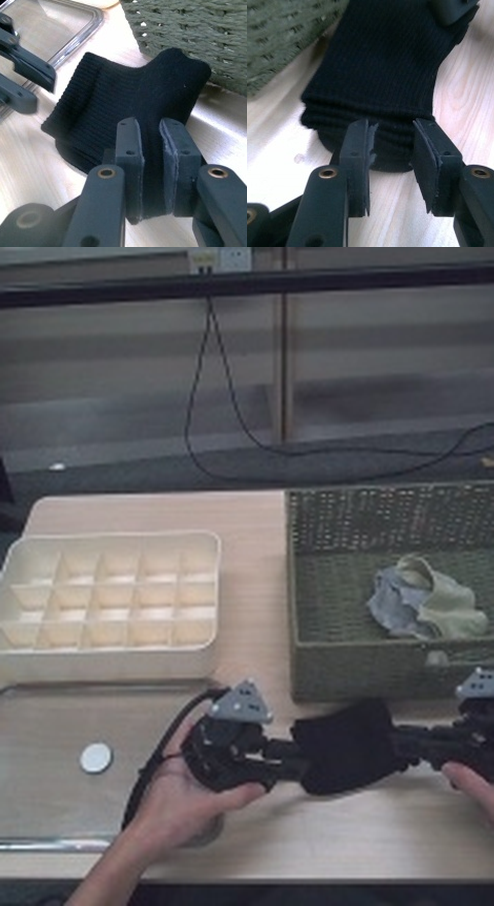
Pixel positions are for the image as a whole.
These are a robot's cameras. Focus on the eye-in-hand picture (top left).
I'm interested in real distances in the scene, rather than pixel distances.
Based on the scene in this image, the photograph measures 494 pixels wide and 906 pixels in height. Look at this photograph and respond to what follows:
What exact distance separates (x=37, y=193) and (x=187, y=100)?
14.1 cm

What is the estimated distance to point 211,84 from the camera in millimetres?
172

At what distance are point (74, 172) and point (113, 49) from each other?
0.138m

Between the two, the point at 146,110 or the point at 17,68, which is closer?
the point at 146,110

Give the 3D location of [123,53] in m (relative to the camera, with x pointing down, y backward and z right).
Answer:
(-0.072, -0.234, 0.000)

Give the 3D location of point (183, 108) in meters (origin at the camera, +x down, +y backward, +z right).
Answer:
(-0.007, -0.111, 0.029)

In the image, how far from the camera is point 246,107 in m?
0.151

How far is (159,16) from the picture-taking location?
0.526 feet

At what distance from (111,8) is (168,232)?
0.267 meters

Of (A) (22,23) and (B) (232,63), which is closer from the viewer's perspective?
(B) (232,63)

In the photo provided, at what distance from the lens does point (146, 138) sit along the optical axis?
99mm

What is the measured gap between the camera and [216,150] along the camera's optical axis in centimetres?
14.4

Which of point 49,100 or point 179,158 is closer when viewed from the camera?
point 179,158

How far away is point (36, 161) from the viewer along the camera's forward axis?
0.203 m

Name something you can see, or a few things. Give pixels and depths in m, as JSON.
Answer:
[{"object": "sock", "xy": [126, 96], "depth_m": 0.149}]

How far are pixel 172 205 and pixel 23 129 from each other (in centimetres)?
19.8

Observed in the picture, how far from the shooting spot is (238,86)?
0.499ft

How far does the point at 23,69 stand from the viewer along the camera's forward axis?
182 mm
